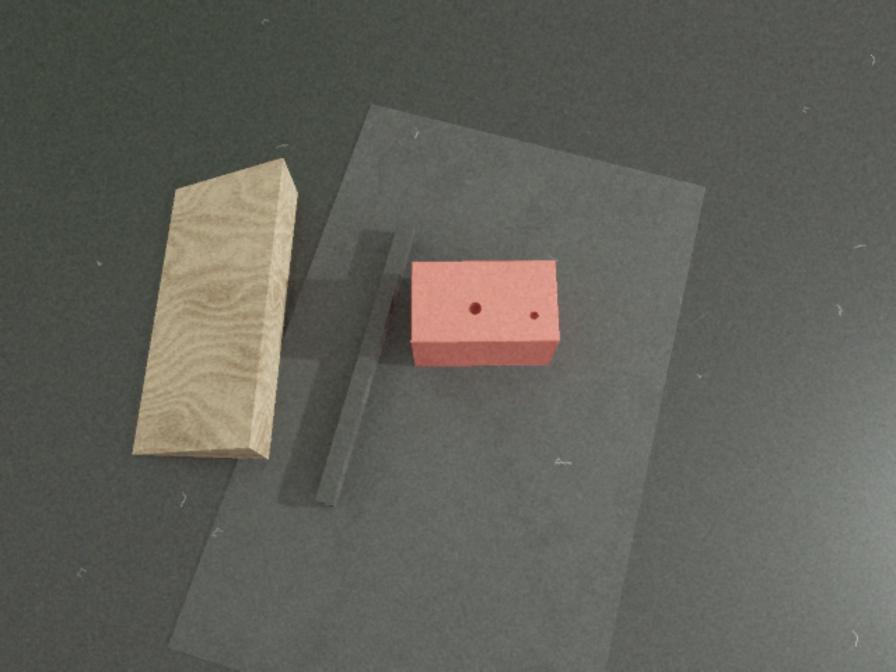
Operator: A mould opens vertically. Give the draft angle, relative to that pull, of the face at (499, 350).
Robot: 0°
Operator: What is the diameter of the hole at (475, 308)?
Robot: 0.7 cm
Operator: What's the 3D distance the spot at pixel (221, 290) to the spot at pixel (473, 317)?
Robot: 13.5 cm
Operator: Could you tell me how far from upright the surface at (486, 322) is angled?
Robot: 90°
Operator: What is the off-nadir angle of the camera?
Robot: 18°
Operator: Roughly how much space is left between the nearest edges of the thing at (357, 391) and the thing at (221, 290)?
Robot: 3.2 cm
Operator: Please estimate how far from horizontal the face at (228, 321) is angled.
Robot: 28°
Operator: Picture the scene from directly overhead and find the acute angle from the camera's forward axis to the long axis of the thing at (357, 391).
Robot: 15°
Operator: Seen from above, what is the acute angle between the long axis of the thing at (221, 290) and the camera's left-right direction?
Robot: 88°
